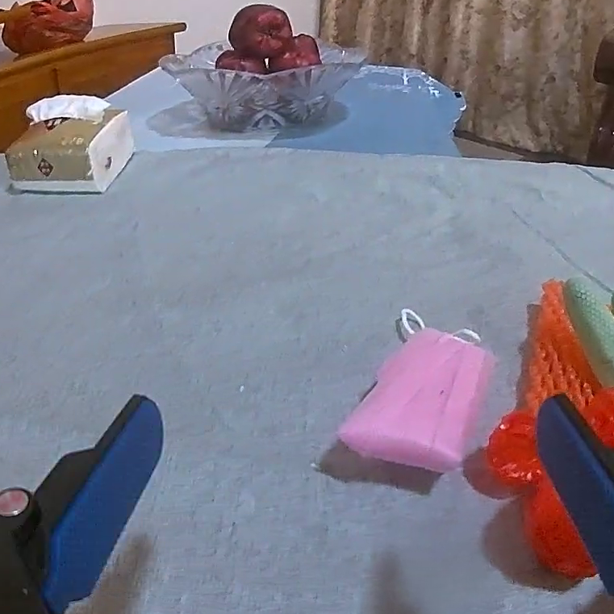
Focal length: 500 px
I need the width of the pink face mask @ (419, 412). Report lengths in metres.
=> 0.045 metres
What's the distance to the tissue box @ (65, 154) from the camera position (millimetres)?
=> 399 millimetres
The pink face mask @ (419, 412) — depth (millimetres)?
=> 188 millimetres
